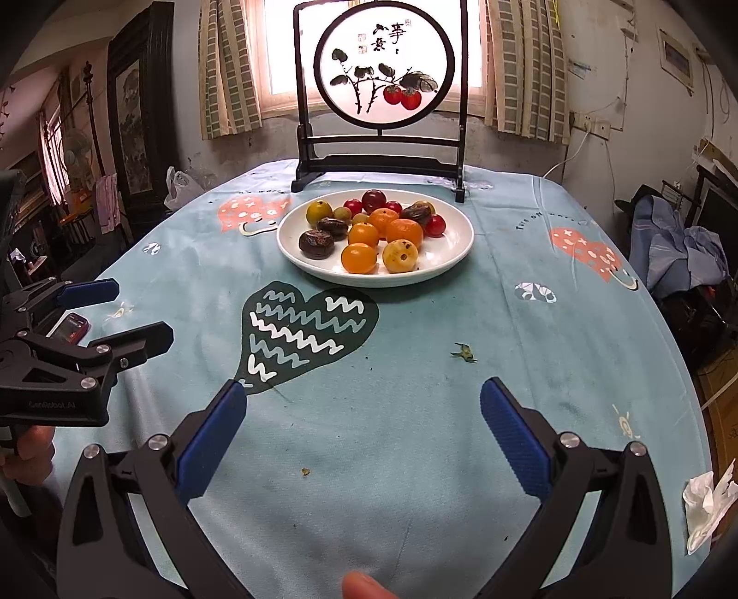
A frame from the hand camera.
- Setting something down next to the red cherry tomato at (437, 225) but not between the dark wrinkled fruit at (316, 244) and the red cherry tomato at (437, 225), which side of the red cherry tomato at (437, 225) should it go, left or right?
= right
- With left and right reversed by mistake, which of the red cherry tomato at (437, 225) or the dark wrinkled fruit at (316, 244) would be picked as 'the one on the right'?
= the dark wrinkled fruit
